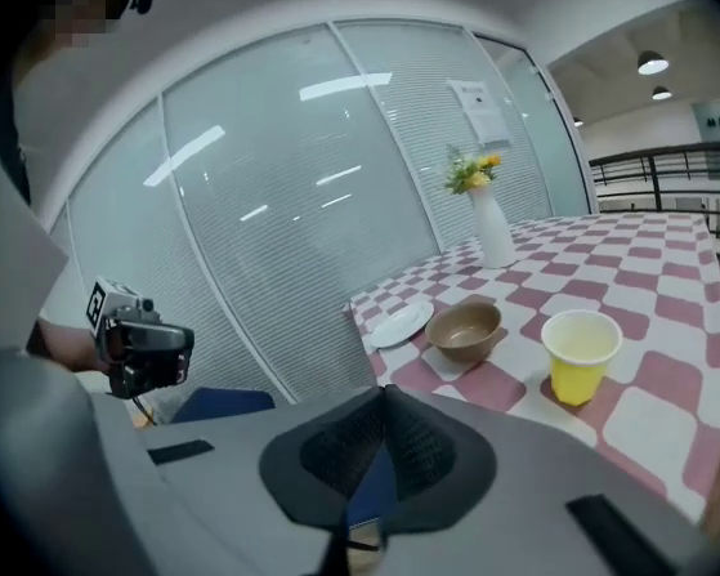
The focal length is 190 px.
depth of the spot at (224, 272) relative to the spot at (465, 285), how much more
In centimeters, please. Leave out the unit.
39.6

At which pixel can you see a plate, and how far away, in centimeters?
(402, 321), 46.9 centimeters

